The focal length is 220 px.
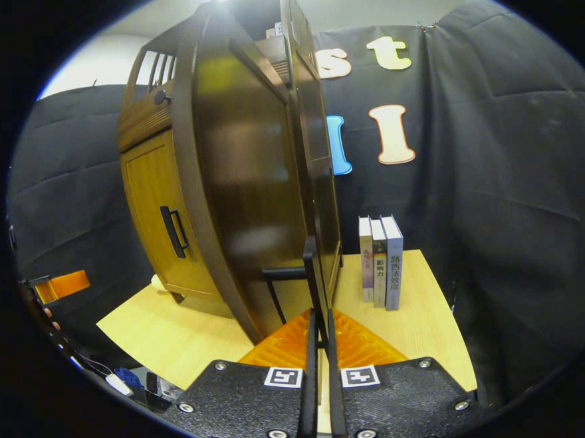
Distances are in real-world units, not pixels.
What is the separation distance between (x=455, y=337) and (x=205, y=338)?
63.1cm

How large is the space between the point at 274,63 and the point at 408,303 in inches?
27.54

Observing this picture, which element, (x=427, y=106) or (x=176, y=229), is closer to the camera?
(x=176, y=229)

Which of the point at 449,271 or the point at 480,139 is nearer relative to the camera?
the point at 480,139

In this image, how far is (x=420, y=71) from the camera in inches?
24.24

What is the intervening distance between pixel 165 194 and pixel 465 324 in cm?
121.4

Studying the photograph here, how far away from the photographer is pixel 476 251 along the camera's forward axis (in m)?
0.547

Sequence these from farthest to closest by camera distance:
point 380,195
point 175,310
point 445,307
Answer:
point 380,195
point 175,310
point 445,307

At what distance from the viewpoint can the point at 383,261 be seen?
424mm

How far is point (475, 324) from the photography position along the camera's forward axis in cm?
50.7

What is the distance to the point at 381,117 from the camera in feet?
2.515

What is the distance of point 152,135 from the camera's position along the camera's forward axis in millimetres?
409

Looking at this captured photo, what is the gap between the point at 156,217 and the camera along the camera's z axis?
49.9 centimetres

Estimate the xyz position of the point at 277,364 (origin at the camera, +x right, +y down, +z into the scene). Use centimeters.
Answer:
(-1.0, 7.3, 7.4)

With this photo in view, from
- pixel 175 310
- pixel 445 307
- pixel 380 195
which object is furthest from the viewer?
pixel 380 195

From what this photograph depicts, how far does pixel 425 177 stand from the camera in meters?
0.761

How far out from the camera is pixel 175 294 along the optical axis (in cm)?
63.2

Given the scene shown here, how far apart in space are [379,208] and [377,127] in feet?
1.366

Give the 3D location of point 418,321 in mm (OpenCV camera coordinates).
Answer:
(296, 291, 394)

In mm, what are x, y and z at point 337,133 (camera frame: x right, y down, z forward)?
(185, -421, 837)

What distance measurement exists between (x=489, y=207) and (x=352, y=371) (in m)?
0.772

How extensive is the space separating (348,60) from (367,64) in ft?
0.327

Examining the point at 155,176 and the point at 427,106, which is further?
the point at 427,106
